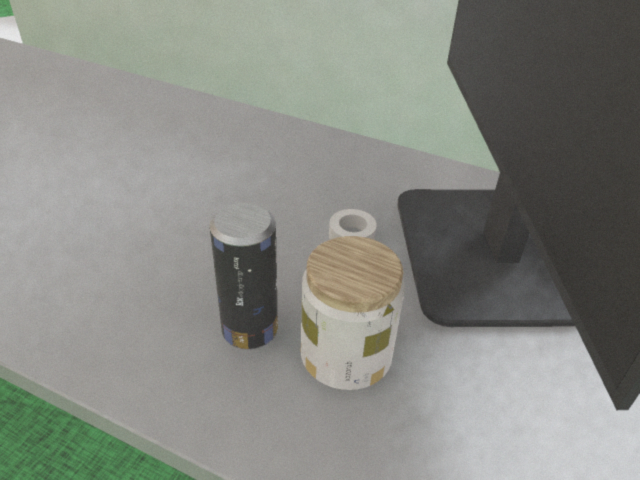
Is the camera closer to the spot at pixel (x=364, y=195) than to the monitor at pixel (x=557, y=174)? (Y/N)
N.
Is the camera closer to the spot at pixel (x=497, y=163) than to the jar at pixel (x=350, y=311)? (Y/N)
N.
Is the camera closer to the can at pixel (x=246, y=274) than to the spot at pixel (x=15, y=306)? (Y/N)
Y.
